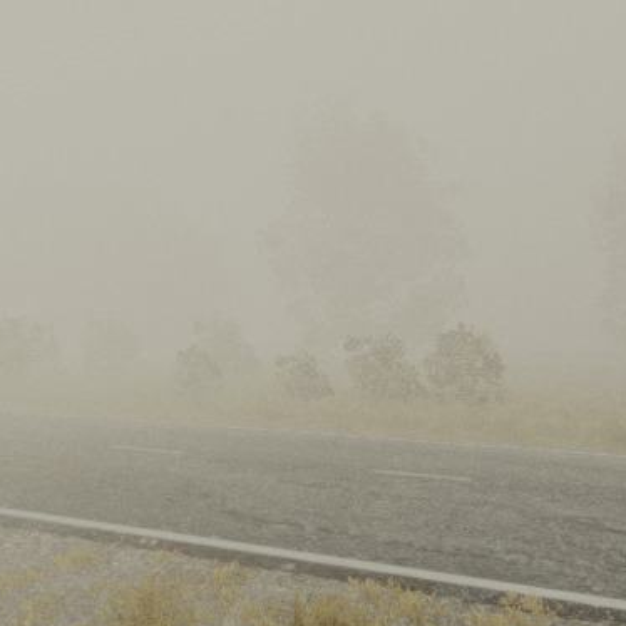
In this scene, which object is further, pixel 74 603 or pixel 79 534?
pixel 79 534

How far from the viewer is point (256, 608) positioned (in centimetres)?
499

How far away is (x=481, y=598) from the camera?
5314 millimetres

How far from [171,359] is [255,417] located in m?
29.5

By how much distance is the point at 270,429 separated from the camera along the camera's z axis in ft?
49.8

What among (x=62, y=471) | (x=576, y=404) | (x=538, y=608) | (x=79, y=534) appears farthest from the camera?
(x=576, y=404)

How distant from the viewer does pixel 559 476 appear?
9.32 meters

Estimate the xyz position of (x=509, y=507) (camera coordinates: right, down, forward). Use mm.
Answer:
(2933, 2925, 7618)

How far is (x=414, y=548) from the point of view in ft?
20.8

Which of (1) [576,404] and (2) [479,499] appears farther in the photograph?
(1) [576,404]

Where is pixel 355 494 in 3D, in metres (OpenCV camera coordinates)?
(0.69, 2.93, 8.26)

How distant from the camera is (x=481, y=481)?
8949mm

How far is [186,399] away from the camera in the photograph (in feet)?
62.6

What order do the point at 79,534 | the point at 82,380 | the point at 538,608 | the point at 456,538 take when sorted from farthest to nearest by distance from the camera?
the point at 82,380 → the point at 79,534 → the point at 456,538 → the point at 538,608

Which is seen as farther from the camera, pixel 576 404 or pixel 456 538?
pixel 576 404

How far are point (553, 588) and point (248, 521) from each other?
12.9ft

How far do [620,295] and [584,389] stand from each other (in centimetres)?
1947

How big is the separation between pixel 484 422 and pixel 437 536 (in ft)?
34.2
